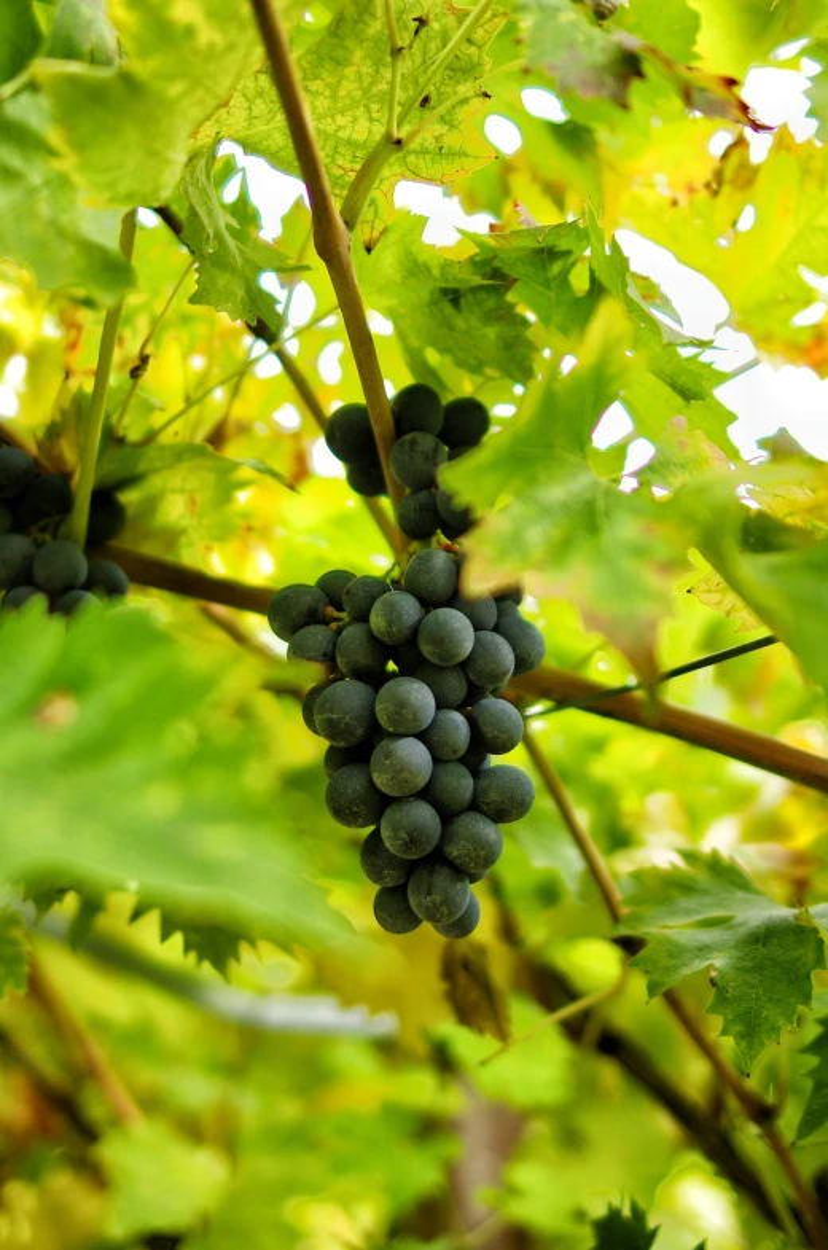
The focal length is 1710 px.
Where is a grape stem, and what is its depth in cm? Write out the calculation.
Pixel: (97, 406)
Edges: (75, 540), (132, 209)
Size in pixels = √((132 - 75)² + (540 - 209)²) = 336 px
Real size ≈ 10.3 cm
Depth = focal length · real size / size in pixels = 1710 · 10.3 / 336 = 52.4 cm
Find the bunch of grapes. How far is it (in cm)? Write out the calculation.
Pixel: (414, 726)
Edges: (392, 583), (453, 937)
Size in pixels = √((453 - 392)² + (937 - 583)²) = 359 px
Real size ≈ 9.9 cm
Depth = focal length · real size / size in pixels = 1710 · 9.9 / 359 = 47.2 cm
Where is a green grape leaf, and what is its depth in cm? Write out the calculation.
Pixel: (570, 502)
Edges: (548, 378), (644, 674)
Size in pixels = √((644 - 548)² + (674 - 378)²) = 311 px
Real size ≈ 7.8 cm
Depth = focal length · real size / size in pixels = 1710 · 7.8 / 311 = 42.9 cm
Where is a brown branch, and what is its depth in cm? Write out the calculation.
Pixel: (300, 389)
Edges: (163, 204), (405, 548)
Size in pixels = √((405 - 163)² + (548 - 204)²) = 421 px
Real size ≈ 14.5 cm
Depth = focal length · real size / size in pixels = 1710 · 14.5 / 421 = 58.9 cm
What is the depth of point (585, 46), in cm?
44.5
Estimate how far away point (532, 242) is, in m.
0.502
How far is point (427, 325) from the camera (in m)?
0.533
